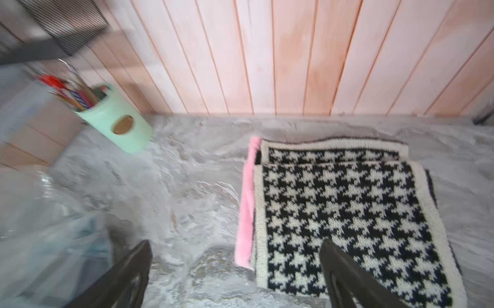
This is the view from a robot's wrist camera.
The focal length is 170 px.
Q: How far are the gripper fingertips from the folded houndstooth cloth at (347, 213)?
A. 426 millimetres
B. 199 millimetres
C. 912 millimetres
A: B
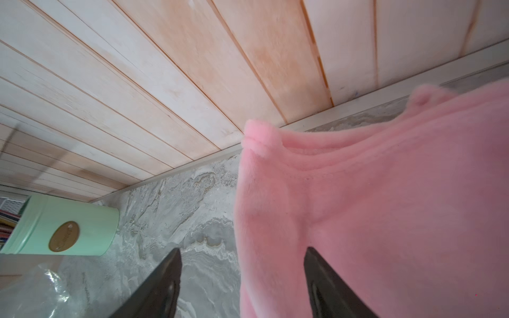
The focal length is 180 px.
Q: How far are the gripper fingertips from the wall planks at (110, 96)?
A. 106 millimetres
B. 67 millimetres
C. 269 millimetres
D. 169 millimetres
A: C
